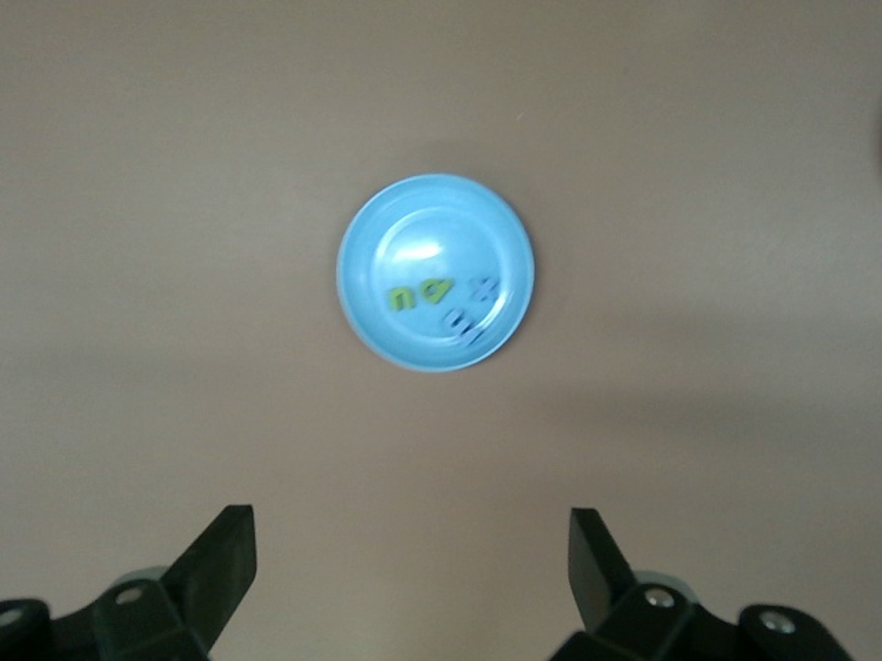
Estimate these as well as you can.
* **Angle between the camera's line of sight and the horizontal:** 81 deg
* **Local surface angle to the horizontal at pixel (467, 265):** 1 deg
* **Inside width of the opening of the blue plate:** 19 cm
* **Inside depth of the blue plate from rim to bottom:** 2 cm
